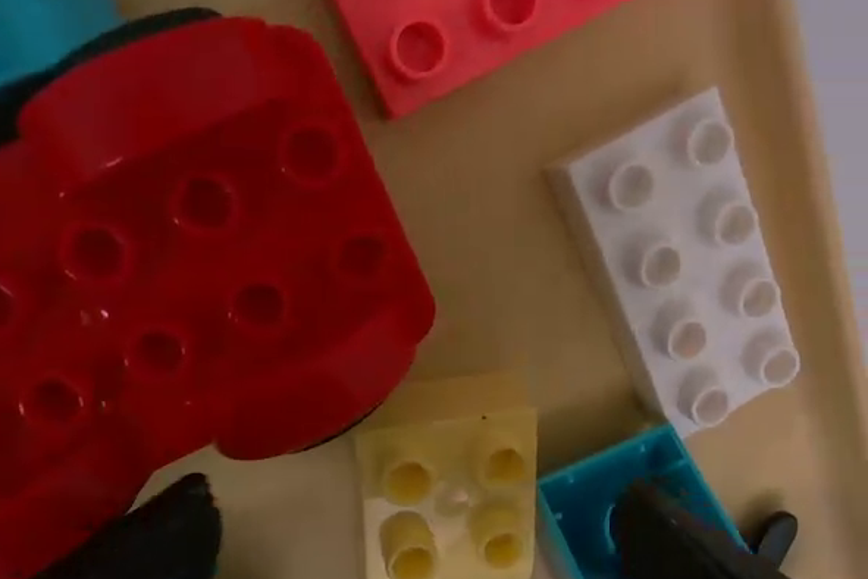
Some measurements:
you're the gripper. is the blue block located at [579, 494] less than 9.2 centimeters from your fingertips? Yes
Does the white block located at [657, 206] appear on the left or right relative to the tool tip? right
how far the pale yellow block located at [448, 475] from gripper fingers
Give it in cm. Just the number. 1.0
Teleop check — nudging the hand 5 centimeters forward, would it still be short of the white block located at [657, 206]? No
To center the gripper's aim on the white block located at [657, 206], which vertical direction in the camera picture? up
